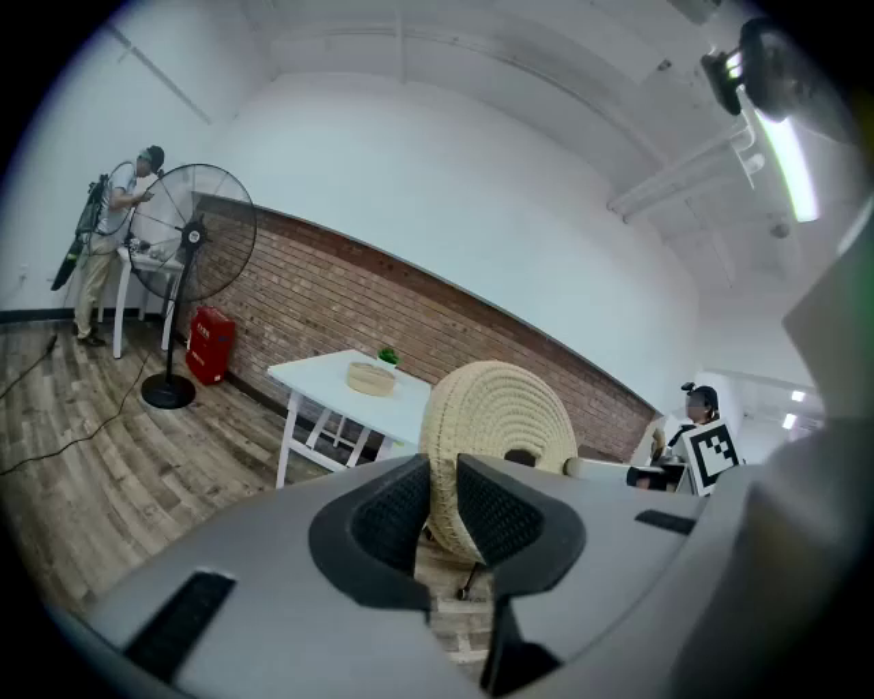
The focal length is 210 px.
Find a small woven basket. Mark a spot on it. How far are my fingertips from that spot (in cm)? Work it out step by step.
Where the fingertips would meet: pixel (454, 446), depth ≈ 11.0 cm
Small woven basket: pixel (372, 378), depth ≈ 79.9 cm
Ahead = object depth − fingertip depth = 79.9 − 11.0 = 68.9 cm
Right of the fingertips ≈ -27.9 cm
Down from the fingertips ≈ 5.7 cm
Straight-line distance = √(ahead² + right² + down²) = √(68.9² + (-27.9)² + 5.7²) = 74.6 cm
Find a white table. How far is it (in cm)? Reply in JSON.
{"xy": [316, 372], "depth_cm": 76.6}
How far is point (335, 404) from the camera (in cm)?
60.9
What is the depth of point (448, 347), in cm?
143.9
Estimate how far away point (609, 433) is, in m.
1.662
